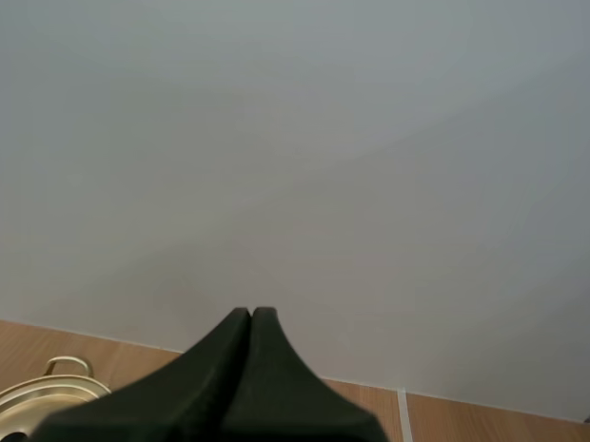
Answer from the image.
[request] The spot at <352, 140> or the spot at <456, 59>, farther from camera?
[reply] spot at <352, 140>
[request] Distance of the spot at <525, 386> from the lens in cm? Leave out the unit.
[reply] 47.9
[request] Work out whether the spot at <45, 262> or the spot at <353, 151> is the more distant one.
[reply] spot at <45, 262>
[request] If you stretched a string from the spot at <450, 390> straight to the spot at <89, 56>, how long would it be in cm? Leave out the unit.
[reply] 57.3
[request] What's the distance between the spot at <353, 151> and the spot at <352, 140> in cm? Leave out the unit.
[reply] 1.1
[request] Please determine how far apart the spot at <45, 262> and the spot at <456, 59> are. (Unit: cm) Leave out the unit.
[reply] 51.0
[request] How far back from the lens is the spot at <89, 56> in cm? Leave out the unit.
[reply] 31.5
